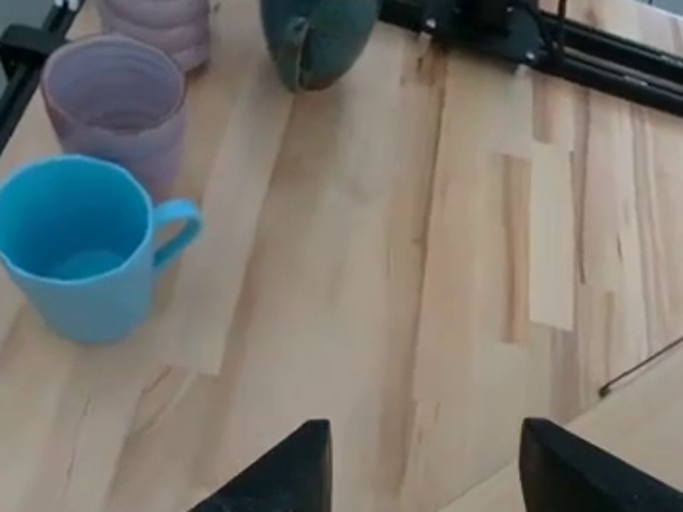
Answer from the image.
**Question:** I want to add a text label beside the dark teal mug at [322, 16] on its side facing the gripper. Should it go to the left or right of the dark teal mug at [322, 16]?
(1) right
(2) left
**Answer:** 1

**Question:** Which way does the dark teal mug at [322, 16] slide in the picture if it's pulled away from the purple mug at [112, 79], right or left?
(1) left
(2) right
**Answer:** 2

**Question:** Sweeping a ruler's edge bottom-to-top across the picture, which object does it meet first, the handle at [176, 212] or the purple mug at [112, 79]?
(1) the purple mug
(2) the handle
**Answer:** 2

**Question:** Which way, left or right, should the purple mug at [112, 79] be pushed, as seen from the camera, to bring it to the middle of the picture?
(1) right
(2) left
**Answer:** 1

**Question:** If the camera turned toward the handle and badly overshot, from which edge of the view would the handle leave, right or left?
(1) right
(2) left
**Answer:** 1

